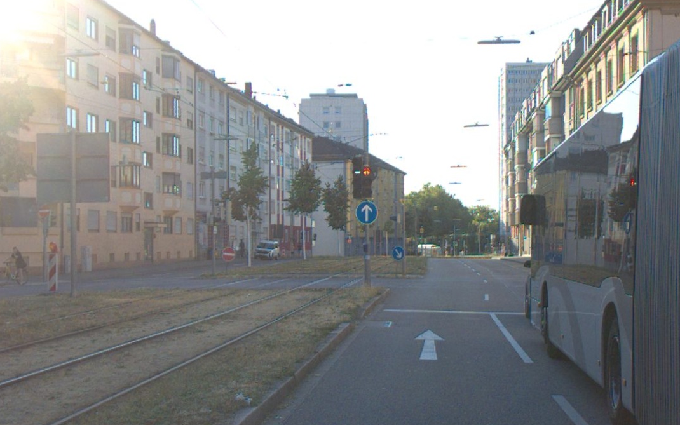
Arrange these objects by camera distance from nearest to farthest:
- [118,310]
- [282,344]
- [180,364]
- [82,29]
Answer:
[180,364]
[282,344]
[118,310]
[82,29]

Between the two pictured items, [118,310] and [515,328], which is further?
[118,310]

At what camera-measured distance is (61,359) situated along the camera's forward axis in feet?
44.3

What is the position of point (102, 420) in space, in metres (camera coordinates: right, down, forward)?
(-1.98, 1.66, 8.61)

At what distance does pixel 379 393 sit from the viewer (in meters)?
10.5

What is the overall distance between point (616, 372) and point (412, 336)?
27.4 ft

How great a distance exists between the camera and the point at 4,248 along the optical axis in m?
53.1

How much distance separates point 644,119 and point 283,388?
4285mm

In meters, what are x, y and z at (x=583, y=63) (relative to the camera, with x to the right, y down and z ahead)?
(14.19, -8.29, 59.59)

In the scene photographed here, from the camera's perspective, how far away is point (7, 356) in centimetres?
1406

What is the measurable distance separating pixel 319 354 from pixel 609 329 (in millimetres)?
4883

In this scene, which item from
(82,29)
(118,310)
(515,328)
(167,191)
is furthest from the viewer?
(167,191)

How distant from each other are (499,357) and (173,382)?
5.14 m

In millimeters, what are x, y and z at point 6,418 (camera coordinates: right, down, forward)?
(-2860, 1687, 8881)

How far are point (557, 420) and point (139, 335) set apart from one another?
9797 millimetres

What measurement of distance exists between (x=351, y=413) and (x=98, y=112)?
56897 millimetres

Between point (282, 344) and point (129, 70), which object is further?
point (129, 70)

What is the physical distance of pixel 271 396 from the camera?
30.9 feet

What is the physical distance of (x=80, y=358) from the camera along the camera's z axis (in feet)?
43.6

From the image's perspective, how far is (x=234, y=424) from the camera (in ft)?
25.5

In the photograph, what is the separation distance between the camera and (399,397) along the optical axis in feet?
33.6

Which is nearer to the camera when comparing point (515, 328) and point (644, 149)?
point (644, 149)

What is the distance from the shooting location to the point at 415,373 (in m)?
12.2
